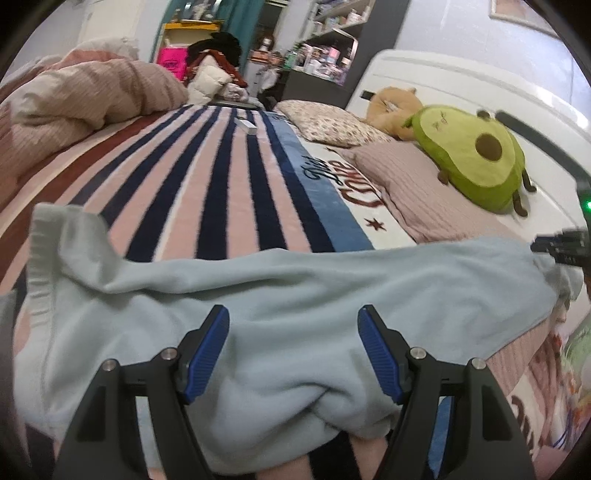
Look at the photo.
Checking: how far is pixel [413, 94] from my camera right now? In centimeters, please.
Approx. 69.6 centimeters.
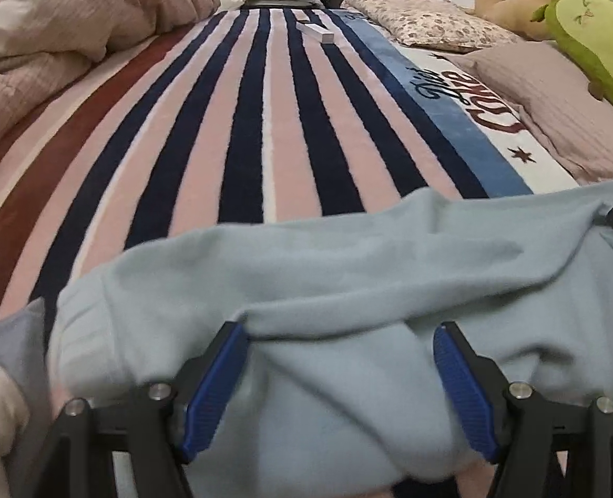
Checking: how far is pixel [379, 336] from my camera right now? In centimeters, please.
Approx. 15.3 centimeters.
